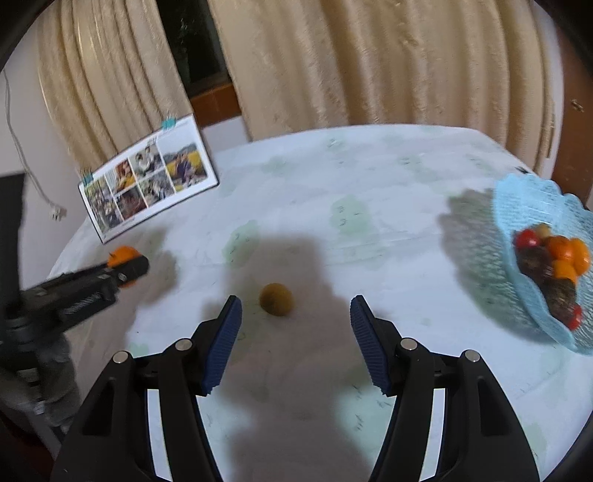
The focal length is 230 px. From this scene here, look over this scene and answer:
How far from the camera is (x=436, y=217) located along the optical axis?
0.692 ft

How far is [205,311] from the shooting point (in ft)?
0.639

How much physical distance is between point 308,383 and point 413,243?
0.503 ft

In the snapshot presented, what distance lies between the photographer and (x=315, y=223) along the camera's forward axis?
0.815ft

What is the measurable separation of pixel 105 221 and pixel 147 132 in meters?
0.350

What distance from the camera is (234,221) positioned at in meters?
0.287

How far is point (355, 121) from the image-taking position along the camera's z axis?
595mm

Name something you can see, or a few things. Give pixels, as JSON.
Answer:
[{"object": "light blue lattice basket", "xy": [547, 267]}]

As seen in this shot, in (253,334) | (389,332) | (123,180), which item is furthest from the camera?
(123,180)

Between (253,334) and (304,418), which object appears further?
(253,334)

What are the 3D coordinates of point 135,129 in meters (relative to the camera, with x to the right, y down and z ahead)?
(-0.492, -0.354, 0.513)

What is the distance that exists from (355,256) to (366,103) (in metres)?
0.501

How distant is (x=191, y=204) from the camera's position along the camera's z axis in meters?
0.359

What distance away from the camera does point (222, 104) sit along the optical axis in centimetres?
61.3

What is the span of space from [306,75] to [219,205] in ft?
1.338

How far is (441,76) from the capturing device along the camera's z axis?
0.463 m

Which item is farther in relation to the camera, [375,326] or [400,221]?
[400,221]

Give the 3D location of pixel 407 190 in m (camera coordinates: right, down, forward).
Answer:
(0.142, -0.067, 0.256)
